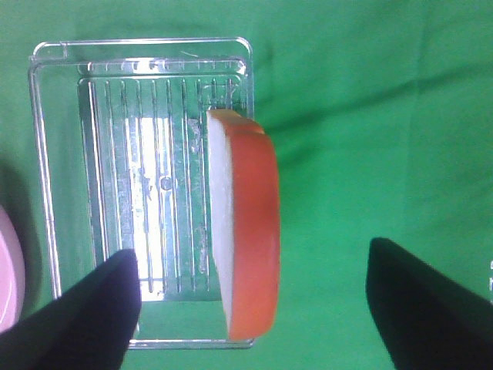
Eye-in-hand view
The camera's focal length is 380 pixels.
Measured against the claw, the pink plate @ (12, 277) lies left.
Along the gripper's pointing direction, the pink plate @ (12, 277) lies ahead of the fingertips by 13 centimeters.
